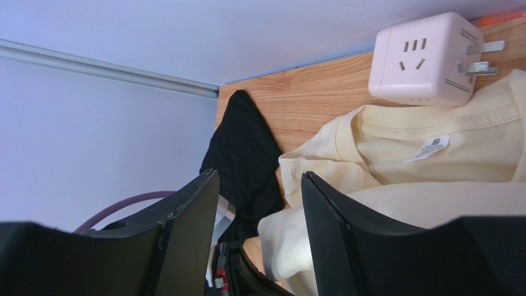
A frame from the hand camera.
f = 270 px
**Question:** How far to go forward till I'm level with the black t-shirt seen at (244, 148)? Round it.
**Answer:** 0.22 metres

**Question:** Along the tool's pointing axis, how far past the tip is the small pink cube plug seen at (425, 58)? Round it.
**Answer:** 0.08 metres

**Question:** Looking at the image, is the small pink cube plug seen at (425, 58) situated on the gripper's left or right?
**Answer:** right

